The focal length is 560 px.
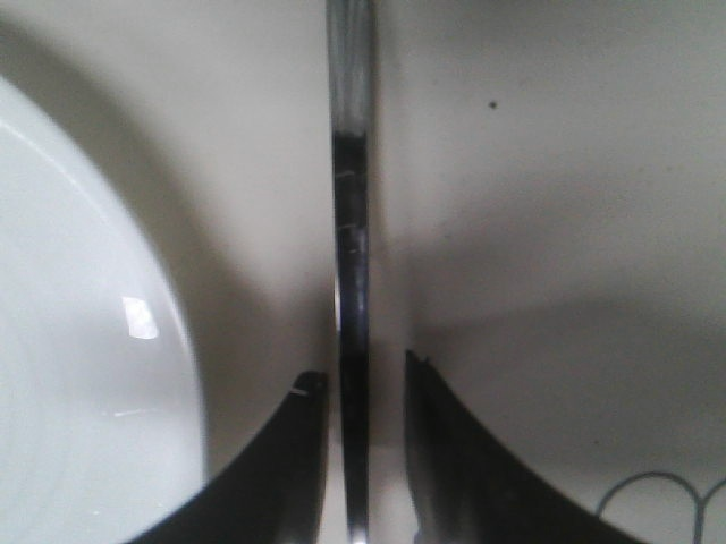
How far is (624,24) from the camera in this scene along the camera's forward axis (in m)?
0.115

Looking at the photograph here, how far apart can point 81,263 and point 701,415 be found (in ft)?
0.469

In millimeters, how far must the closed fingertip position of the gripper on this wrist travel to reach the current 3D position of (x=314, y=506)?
23

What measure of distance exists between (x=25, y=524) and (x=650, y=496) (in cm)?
15.2

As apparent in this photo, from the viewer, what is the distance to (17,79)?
122mm

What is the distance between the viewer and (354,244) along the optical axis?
0.124 metres

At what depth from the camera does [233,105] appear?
0.121m

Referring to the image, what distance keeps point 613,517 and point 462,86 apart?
106 millimetres

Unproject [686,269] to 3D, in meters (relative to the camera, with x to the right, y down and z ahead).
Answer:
(0.071, 0.002, 0.123)

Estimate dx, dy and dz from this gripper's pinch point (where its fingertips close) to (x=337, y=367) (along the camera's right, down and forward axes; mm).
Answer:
(-8, -7, 13)

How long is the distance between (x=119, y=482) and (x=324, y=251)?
7.4 cm

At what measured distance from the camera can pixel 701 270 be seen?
122 millimetres

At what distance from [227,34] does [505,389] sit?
0.100 metres

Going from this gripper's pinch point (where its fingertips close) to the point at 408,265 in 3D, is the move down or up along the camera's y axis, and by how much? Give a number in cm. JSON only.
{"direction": "up", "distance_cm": 3.0}

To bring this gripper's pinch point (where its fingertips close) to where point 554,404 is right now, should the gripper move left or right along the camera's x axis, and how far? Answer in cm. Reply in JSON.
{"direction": "right", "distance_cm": 4.2}

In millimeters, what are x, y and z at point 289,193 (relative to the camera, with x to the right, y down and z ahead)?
(-15, -15, 123)

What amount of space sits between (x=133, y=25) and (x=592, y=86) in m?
0.097

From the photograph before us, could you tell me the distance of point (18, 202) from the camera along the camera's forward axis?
0.123m

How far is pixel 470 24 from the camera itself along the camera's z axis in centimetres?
11.7

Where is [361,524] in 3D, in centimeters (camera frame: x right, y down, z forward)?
(0.0, 6.5, 13.7)

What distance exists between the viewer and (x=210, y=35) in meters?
0.119

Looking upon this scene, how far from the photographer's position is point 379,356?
0.424ft
